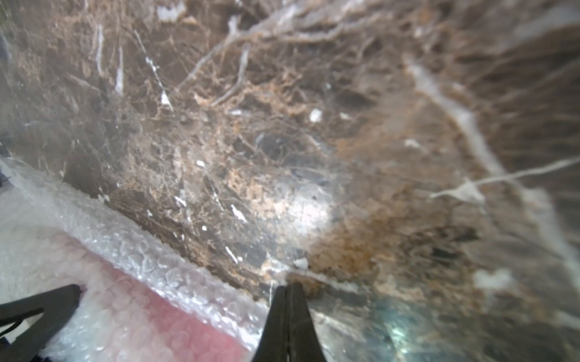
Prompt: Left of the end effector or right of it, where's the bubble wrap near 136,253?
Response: My answer: left.

